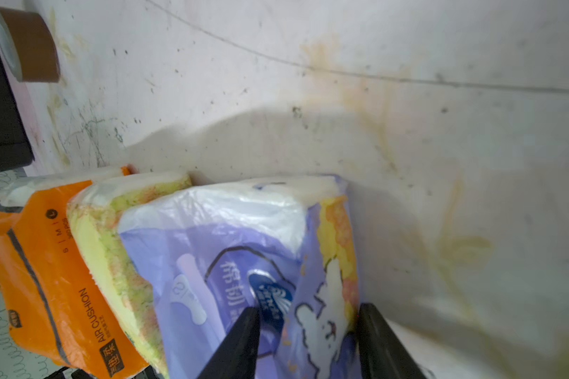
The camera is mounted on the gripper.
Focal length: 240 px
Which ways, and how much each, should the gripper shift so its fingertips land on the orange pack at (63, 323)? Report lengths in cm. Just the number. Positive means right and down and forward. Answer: -16.4, 6.2, 3.9
